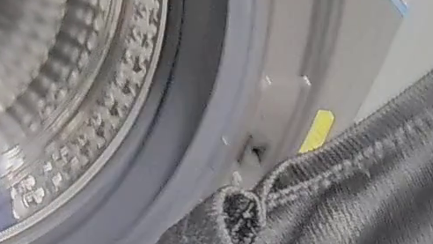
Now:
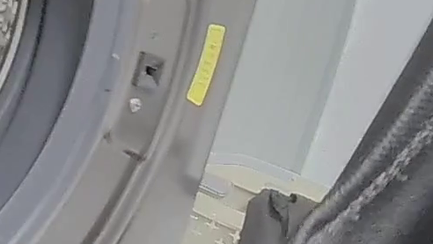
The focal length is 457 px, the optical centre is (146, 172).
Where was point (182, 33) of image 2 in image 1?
[291, 119]
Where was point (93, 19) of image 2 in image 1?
[210, 106]
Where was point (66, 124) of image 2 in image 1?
[171, 192]
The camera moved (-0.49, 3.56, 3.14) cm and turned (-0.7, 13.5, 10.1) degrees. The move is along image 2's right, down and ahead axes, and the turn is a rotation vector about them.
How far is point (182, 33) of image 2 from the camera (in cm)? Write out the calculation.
Match in image 1: (291, 119)
Lens distortion: small
Without the rotation = (291, 119) rotated by (0.7, -13.5, -10.1) degrees = (168, 101)
Parallax in y = 101 - 33 = 68 px
Pixels from centre = 101 - 172 = -71 px
Depth = (focal length * move down - pixels from centre * move ahead) / parallax = (457 * 3.56 - (-71) * 3.14) / 68 = (1626.92 - (-222.94)) / 68 = 1849.86 / 68 = 27.2 cm
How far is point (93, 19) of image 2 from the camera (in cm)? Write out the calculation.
Match in image 1: (210, 106)
Lens distortion: too large to triangulate
Depth ≈ 21.9 cm
